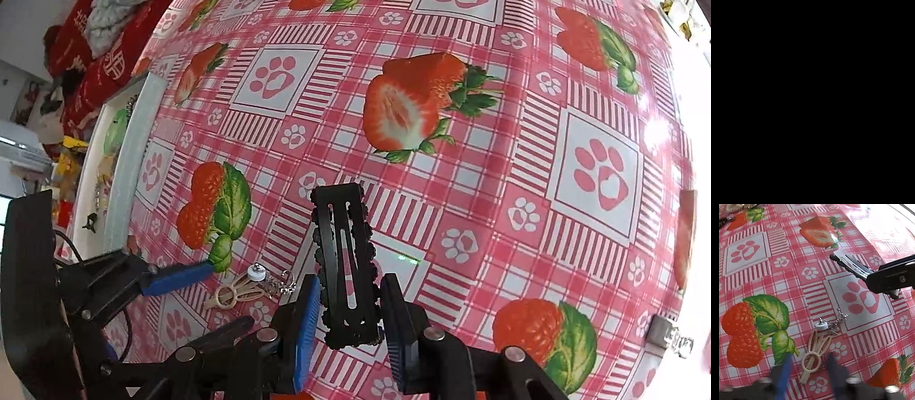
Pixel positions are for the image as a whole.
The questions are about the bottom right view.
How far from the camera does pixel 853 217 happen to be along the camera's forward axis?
0.690ft

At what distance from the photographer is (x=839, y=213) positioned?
0.212m

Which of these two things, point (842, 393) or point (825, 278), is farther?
point (825, 278)

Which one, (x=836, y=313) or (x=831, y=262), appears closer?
(x=836, y=313)

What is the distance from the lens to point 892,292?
0.383 ft

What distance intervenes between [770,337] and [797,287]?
62 mm

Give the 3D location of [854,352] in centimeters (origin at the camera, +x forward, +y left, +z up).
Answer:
(12.5, -4.0, -5.2)

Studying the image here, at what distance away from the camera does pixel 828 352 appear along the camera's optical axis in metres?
0.123

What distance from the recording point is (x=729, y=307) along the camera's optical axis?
0.134 meters

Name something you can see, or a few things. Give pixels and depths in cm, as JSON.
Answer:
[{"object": "white disc", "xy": [823, 325], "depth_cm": 12.3}, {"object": "cream rabbit-shaped hair clip", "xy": [816, 346], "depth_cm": 12.4}]

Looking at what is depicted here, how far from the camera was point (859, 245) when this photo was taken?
18.1cm

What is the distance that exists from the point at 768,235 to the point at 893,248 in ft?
0.683

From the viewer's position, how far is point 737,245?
0.563 ft

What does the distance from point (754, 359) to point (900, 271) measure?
6.13 inches

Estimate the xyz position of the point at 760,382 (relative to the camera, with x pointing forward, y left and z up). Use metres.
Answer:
(0.067, 0.037, -0.051)

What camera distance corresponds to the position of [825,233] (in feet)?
0.602

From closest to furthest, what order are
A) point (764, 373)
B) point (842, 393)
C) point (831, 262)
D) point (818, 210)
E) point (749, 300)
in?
1. point (842, 393)
2. point (764, 373)
3. point (749, 300)
4. point (831, 262)
5. point (818, 210)

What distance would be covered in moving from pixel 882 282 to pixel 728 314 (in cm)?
16.8
